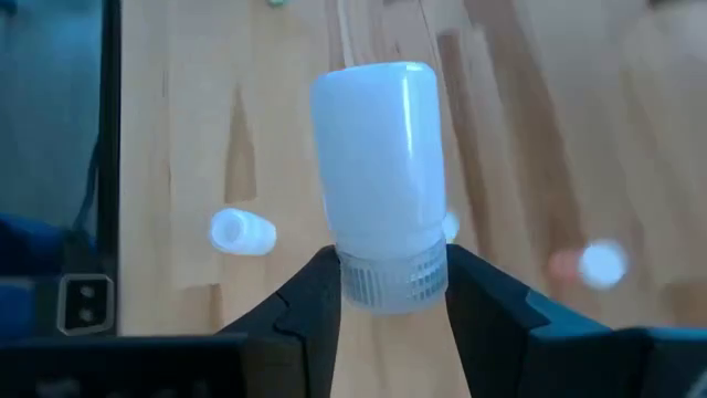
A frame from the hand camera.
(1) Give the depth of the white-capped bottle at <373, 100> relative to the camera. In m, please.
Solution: 0.085 metres
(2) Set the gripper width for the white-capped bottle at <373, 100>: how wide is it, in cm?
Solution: 3.3 centimetres
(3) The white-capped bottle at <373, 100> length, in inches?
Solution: 2.5 inches
